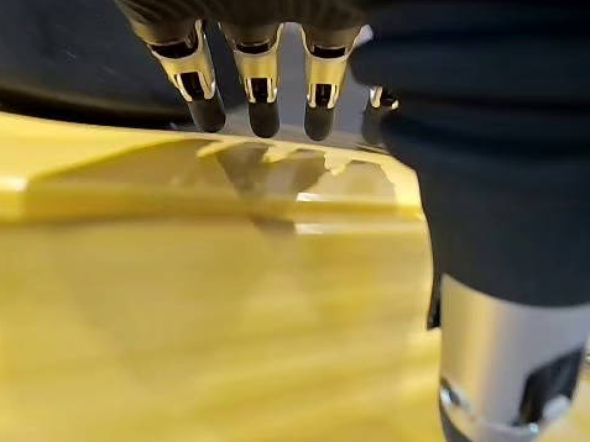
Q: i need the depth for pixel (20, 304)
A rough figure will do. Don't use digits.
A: eleven centimetres
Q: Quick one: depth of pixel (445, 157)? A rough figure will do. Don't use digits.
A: six centimetres
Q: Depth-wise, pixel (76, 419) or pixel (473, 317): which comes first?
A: pixel (473, 317)
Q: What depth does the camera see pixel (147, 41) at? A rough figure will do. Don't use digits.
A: twelve centimetres
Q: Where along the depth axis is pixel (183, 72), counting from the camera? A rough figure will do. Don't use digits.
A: fourteen centimetres
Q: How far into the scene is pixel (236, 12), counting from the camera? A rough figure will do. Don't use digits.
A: nine centimetres
